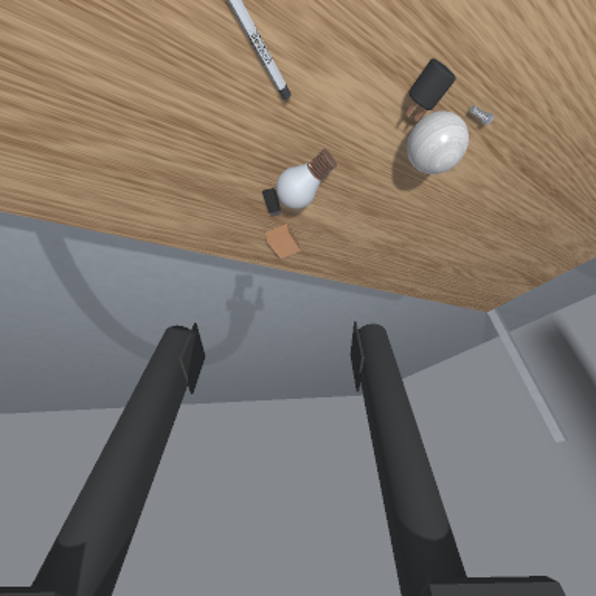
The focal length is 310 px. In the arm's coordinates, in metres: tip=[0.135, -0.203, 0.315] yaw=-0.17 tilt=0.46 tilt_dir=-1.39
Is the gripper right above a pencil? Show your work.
Pencil: at (259, 47)
Going straight down, the gripper lands at: (229, 16)
Error right in the image ≈ 0.023 m
Error up in the image ≈ -0.019 m
Image right, in the arm's axes = (cos(yaw), sin(yaw)) = (cos(-0.17), sin(-0.17)) = (0.986, -0.169)
Image up, in the arm's axes = (-sin(yaw), cos(yaw)) = (0.169, 0.986)
Move = error right × image right + error up × image up = 0.023 × (0.986, -0.169) + (-0.019) × (0.169, 0.986) = (0.019, -0.023) m
Goal = tip + move = (0.135, -0.203) + (0.019, -0.023) = (0.154, -0.226) m
Distance to move = √(0.019² + (-0.023)²) = 0.030 m
Lined up (within 0.02 m)? 0.030 ≥ 0.02, so no
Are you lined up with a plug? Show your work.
Plug: at (272, 200)
Going straight down, the gripper lands at: (229, 16)
Error right in the image ≈ 0.016 m
Error up in the image ≈ -0.196 m
Image right, in the arm's axes = (cos(yaw), sin(yaw)) = (cos(-0.17), sin(-0.17)) = (0.986, -0.169)
Image up, in the arm's axes = (-sin(yaw), cos(yaw)) = (0.169, 0.986)
Move = error right × image right + error up × image up = 0.016 × (0.986, -0.169) + (-0.196) × (0.169, 0.986) = (-0.017, -0.196) m
Goal = tip + move = (0.135, -0.203) + (-0.017, -0.196) = (0.118, -0.399) m
Distance to move = √((-0.017)² + (-0.196)²) = 0.197 m
Lined up (within 0.02 m)? 0.197 ≥ 0.02, so no
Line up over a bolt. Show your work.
Bolt: at (481, 115)
Going straight down, the gripper lands at: (229, 16)
Error right in the image ≈ 0.278 m
Error up in the image ≈ -0.106 m
Image right, in the arm's axes = (cos(yaw), sin(yaw)) = (cos(-0.17), sin(-0.17)) = (0.986, -0.169)
Image up, in the arm's axes = (-sin(yaw), cos(yaw)) = (0.169, 0.986)
Move = error right × image right + error up × image up = 0.278 × (0.986, -0.169) + (-0.106) × (0.169, 0.986) = (0.256, -0.151) m
Goal = tip + move = (0.135, -0.203) + (0.256, -0.151) = (0.391, -0.354) m
Distance to move = √(0.256² + (-0.151)²) = 0.297 m
Lined up to begin with (within 0.02 m)? 0.297 ≥ 0.02, so no
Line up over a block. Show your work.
Block: at (283, 241)
Going straight down, the gripper lands at: (229, 16)
Error right in the image ≈ 0.025 m
Error up in the image ≈ -0.271 m
Image right, in the arm's axes = (cos(yaw), sin(yaw)) = (cos(-0.17), sin(-0.17)) = (0.986, -0.169)
Image up, in the arm's axes = (-sin(yaw), cos(yaw)) = (0.169, 0.986)
Move = error right × image right + error up × image up = 0.025 × (0.986, -0.169) + (-0.271) × (0.169, 0.986) = (-0.021, -0.271) m
Goal = tip + move = (0.135, -0.203) + (-0.021, -0.271) = (0.114, -0.474) m
Distance to move = √((-0.021)² + (-0.271)²) = 0.272 m
Lined up to begin with (within 0.02 m)? 0.272 ≥ 0.02, so no
